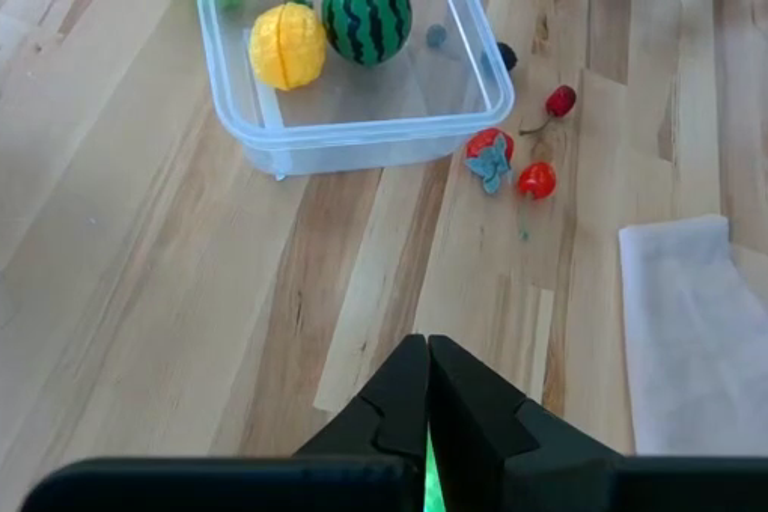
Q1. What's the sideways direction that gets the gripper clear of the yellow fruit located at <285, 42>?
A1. Right

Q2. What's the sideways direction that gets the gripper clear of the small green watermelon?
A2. Right

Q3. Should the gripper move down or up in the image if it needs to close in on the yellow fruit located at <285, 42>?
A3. Up

